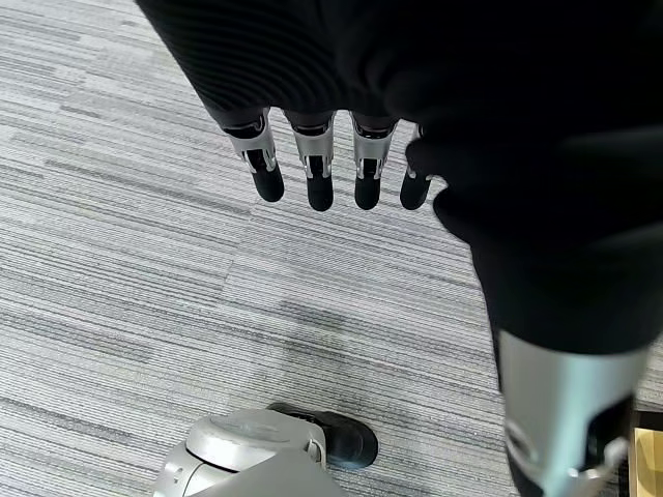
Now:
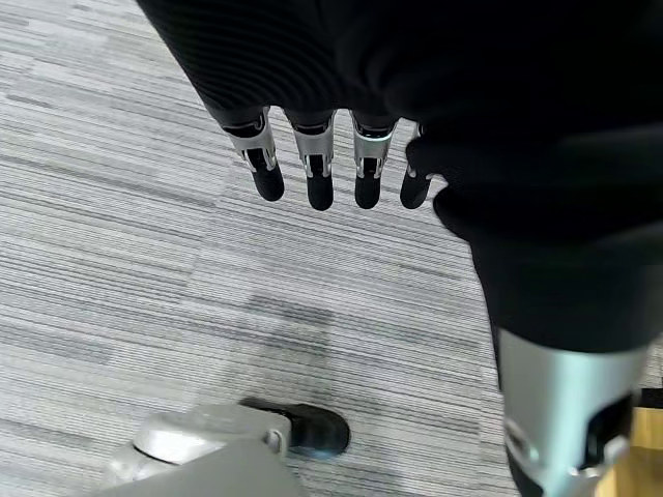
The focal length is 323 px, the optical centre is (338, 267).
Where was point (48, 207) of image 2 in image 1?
[97, 212]
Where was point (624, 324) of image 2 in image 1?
on the gripper
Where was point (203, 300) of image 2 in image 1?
[237, 304]
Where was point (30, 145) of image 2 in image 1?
[81, 153]
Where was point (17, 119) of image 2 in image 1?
[69, 129]
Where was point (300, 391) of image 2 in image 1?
[328, 399]
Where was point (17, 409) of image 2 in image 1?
[62, 402]
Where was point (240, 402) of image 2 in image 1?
[270, 406]
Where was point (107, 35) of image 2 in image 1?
[152, 50]
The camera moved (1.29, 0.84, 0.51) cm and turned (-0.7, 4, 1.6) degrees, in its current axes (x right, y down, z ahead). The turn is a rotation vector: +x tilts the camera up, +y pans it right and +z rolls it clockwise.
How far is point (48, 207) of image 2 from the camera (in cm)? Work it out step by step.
In image 1: (97, 212)
Lens distortion: small
Corrected for the turn = (97, 212) rotated by (0.7, -4, -1.6) degrees = (58, 212)
Parallax in x = 58 − 48 = 10 px
Pixels from centre = 58 − 338 = -280 px
Depth = (focal length × move right − pixels from centre × move ahead) ÷ parallax = (323 × 1.29 − (-280) × 0.51) ÷ 10 = (416.67 − (-142.8)) ÷ 10 = 559.47 ÷ 10 = 55.9 cm
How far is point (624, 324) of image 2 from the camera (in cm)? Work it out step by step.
In image 1: it moves with the camera, so can't triangulate
Depth by eye ≈ 5.5 cm
